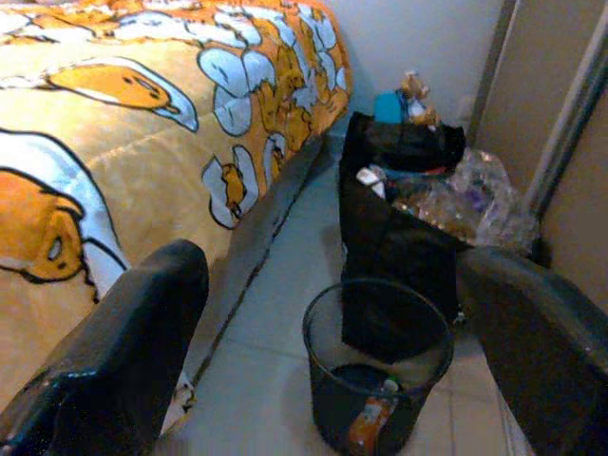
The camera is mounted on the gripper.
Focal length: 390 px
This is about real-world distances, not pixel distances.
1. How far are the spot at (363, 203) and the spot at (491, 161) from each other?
About 10.9 inches
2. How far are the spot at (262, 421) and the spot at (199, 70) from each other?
About 26.4 inches
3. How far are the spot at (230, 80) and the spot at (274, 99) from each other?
About 7.2 inches
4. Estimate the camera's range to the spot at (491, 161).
About 31.2 inches
